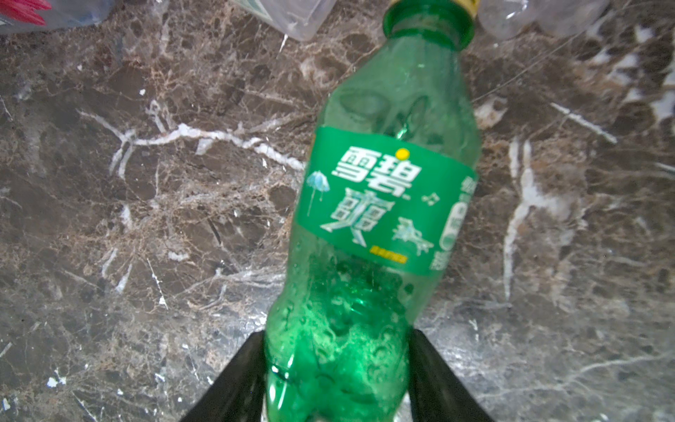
Report the depth value at pixel [72, 88].
6.4 inches
How far does the camera sit from pixel [175, 288]?
6.1 inches
From pixel [72, 88], how far is pixel [612, 196]?
12.5 inches
